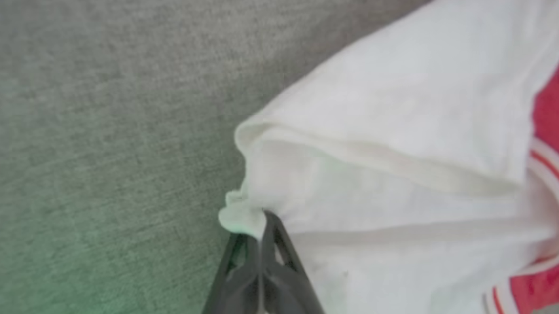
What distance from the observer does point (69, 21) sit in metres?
0.091

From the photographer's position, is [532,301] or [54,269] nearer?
[54,269]

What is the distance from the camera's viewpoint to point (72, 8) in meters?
0.091

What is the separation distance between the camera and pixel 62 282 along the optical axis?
3.60 inches

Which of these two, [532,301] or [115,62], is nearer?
[115,62]

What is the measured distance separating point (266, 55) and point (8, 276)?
104 millimetres

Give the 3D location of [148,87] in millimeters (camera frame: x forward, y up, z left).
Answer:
(96, 21, 40)

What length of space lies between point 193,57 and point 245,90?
1.9 centimetres

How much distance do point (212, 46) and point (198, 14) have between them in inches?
0.41

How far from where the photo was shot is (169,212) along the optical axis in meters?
0.098

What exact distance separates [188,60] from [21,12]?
49mm

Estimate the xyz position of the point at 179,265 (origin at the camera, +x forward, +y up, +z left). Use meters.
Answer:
(0.100, -0.035, 0.032)

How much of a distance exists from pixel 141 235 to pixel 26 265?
0.113ft

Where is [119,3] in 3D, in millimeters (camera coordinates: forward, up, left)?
(94, 46, 47)

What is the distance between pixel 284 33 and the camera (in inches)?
4.20

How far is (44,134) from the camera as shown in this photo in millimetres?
90

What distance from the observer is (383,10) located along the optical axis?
0.115 metres

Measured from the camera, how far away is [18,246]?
0.289 ft

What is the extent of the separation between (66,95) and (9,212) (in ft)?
0.125

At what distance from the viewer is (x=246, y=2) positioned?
10.4cm

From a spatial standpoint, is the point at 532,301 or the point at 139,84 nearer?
the point at 139,84
